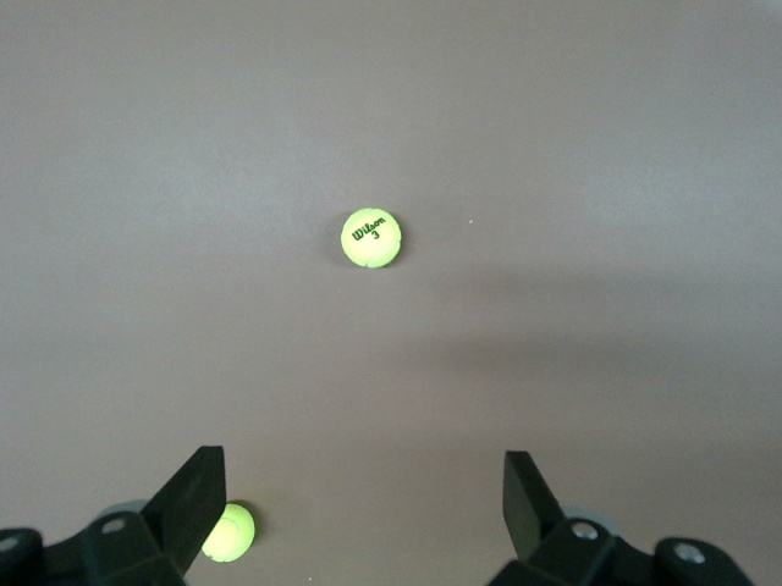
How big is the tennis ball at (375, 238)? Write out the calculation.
Actual size: about 6.8 cm
Endpoints: (341, 238), (401, 238)
Size in the image = 401 - 341 = 60 px
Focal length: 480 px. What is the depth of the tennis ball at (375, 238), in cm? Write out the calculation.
Depth = focal length * actual size / size in the image = 480 * 6.8 / 60 = 54.4 cm
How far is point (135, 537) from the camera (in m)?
0.11
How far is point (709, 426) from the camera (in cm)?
62.0
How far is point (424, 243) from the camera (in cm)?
58.7
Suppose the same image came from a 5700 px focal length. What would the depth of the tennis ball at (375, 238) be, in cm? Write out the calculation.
Depth = focal length * actual size / size in the image = 5700 * 6.8 / 60 = 646.0 cm
